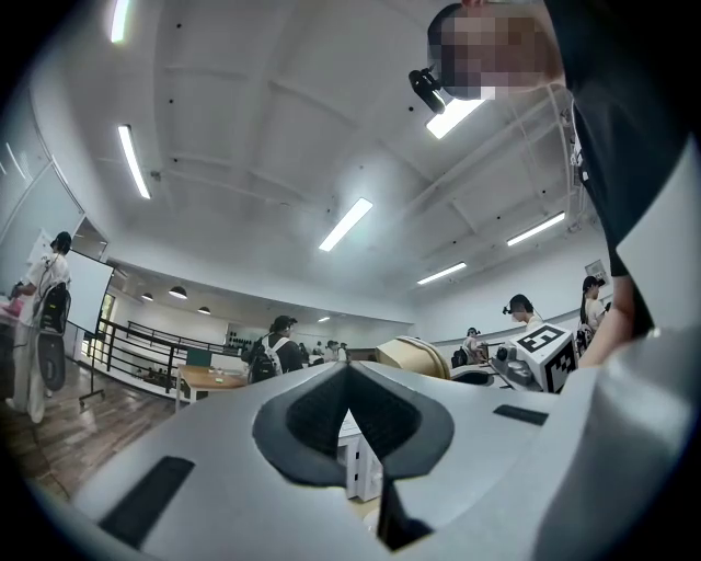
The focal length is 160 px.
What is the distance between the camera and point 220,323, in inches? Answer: 228.6 inches
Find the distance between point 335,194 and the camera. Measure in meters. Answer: 2.750 meters
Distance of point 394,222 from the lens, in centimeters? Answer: 313.1 centimeters
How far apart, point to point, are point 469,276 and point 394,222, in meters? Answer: 3.162 meters
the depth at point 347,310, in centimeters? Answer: 411.3 centimeters
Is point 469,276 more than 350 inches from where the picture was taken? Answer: No
